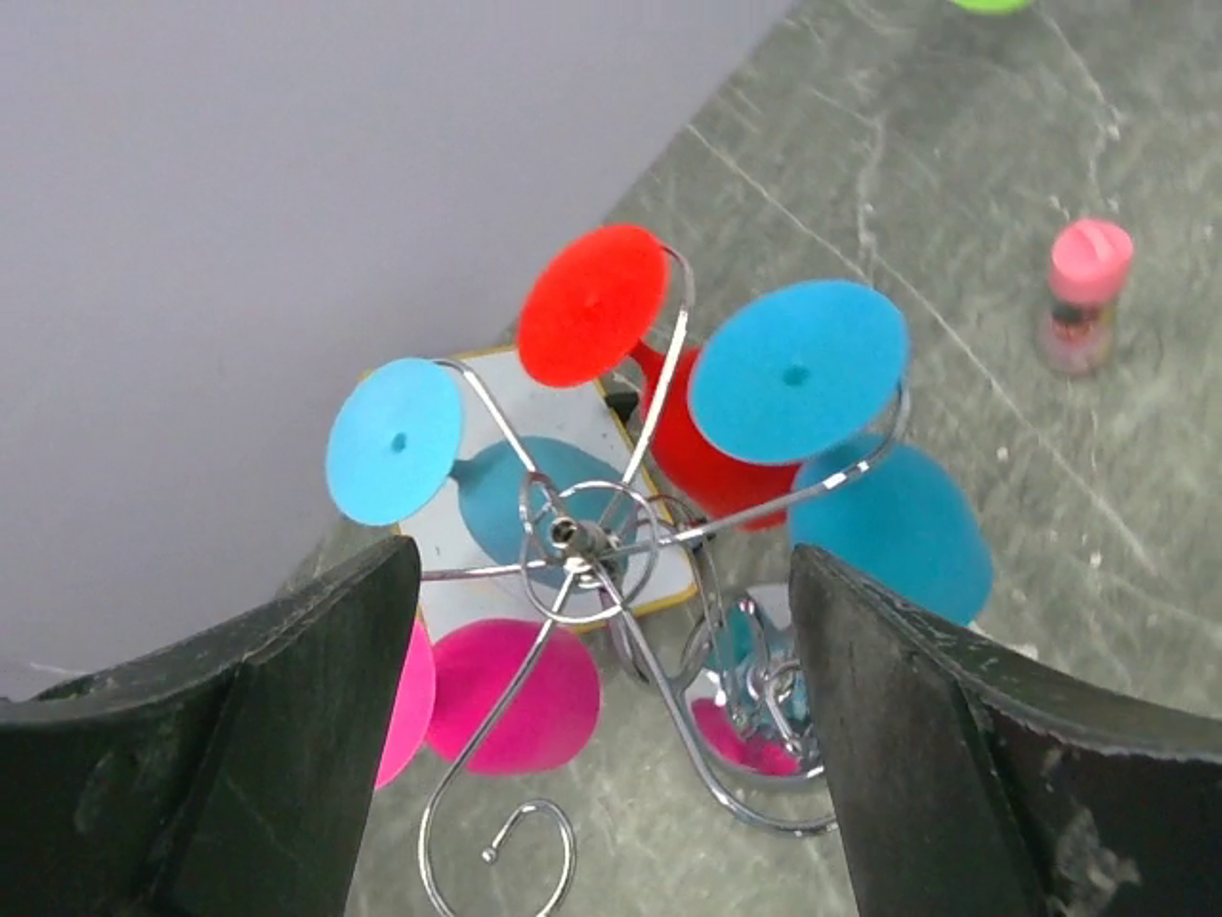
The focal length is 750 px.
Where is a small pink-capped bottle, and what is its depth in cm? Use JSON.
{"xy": [1093, 249], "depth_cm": 43.7}
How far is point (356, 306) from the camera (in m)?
0.68
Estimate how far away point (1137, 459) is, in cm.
50.0
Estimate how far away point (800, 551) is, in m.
0.14
